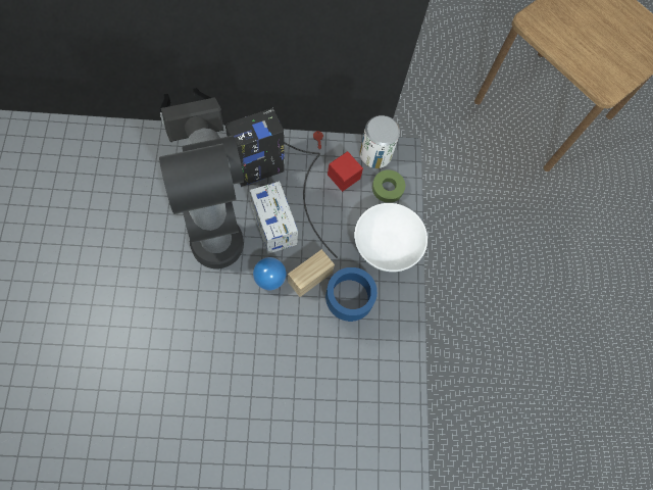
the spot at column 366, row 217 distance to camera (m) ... 1.30
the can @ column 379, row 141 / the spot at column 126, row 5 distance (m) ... 0.75
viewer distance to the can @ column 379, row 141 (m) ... 1.28
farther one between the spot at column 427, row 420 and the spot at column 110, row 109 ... spot at column 110, row 109
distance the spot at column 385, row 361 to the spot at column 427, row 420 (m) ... 0.14
